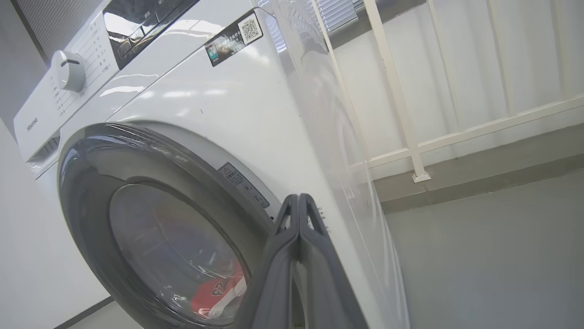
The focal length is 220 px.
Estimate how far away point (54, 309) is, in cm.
126.0
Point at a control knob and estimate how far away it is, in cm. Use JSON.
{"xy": [68, 71], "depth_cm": 29.0}
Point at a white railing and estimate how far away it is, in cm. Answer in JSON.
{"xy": [398, 92], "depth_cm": 87.3}
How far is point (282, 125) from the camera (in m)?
0.23
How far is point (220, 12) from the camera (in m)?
0.22
